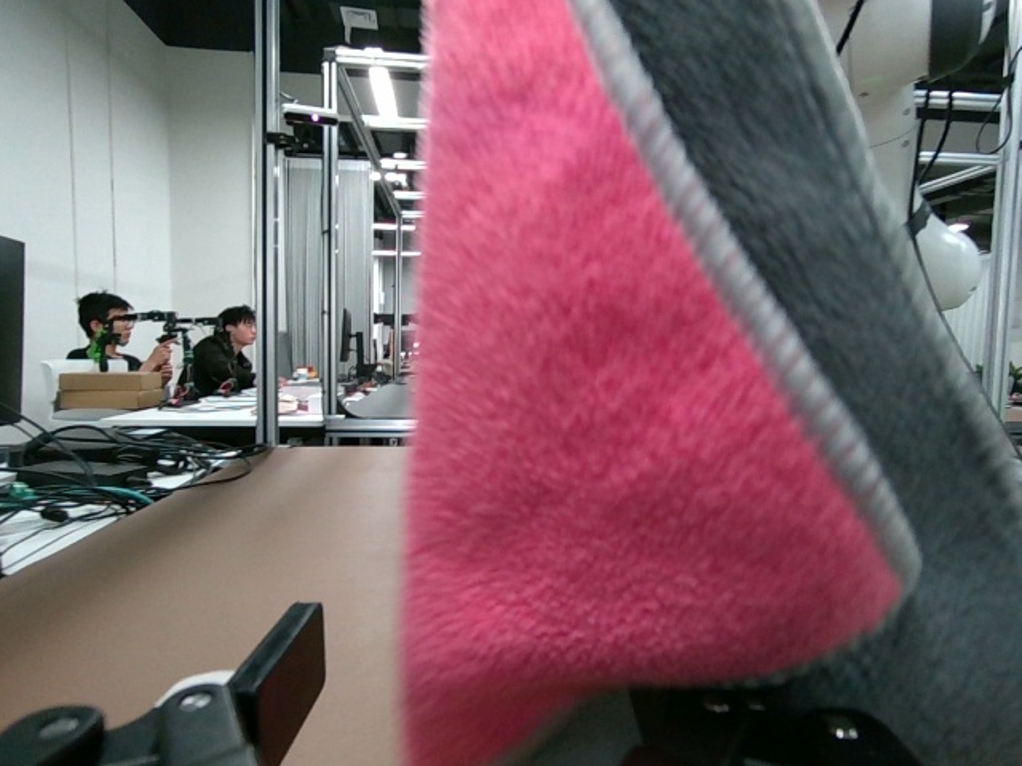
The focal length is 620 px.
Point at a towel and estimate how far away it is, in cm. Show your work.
Position in the image: (606, 479)
Endpoints: (417, 383), (974, 383)
Span in pixels = 974 − 417 = 557 px
Physical span ≈ 9.2 cm
Depth = focal length × physical span / span in pixels = 620 × 9.2 / 557 = 10.2 cm
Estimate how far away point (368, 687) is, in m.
0.422
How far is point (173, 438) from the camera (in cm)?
124.4
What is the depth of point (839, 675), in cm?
10.2
